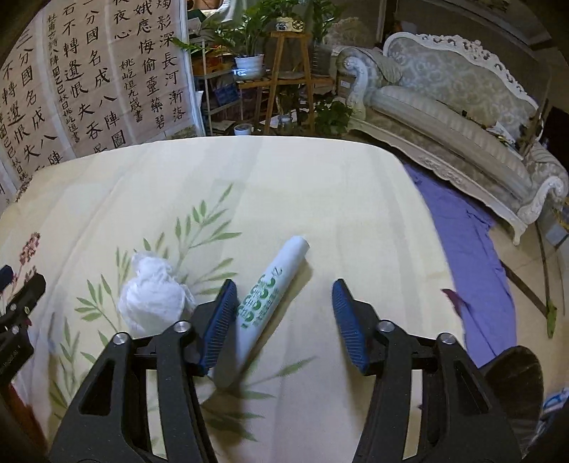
Does the spot at pixel <284, 199> appear closer to the camera than the spot at pixel <186, 115> in this picture?
A) No B) Yes
Answer:
B) Yes
What's the depth to the spot at pixel <326, 185>?
A) 12.3 in B) 20.5 in C) 7.3 in
Answer:
C) 7.3 in
camera to the spot at pixel <386, 113> distance pls
A) 165.1 in B) 108.7 in C) 71.6 in D) 47.1 in
Answer:
D) 47.1 in
Find the depth of the spot at pixel <472, 267>.
A) 18.6 in B) 31.8 in
Answer:
B) 31.8 in
Which is further off, the spot at pixel <170, 193> or the spot at pixel <219, 266>?
A) the spot at pixel <170, 193> B) the spot at pixel <219, 266>
Answer:
A) the spot at pixel <170, 193>
Q: distance between the spot at pixel <386, 113> and the spot at pixel <284, 199>?
A) 56.3 in B) 80.2 in
Answer:
A) 56.3 in
